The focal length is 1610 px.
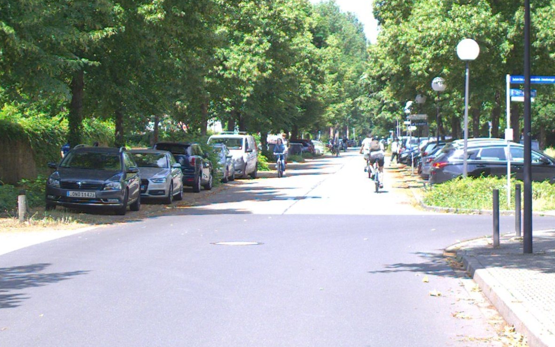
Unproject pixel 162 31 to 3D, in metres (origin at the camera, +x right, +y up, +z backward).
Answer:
(-3.39, 4.18, -47.77)

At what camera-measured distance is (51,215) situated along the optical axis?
105 feet

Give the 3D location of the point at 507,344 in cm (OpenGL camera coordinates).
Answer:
(179, -133, -1263)

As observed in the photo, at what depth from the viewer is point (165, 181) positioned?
42.4 meters

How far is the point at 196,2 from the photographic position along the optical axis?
4062cm

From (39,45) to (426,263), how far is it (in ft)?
40.0

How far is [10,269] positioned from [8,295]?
297cm

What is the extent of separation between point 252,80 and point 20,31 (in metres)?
43.9

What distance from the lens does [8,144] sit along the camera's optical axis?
162 feet

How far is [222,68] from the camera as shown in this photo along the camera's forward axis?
57433mm

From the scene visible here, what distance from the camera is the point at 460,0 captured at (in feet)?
162

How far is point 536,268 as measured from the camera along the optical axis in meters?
18.0

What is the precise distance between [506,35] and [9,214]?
20636mm

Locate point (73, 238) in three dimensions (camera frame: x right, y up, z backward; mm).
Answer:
(-3230, -1026, -25473)

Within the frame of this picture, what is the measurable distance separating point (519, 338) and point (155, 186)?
2966cm

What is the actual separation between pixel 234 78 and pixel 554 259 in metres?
51.0

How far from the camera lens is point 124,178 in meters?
35.0

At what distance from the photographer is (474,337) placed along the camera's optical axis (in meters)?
13.0
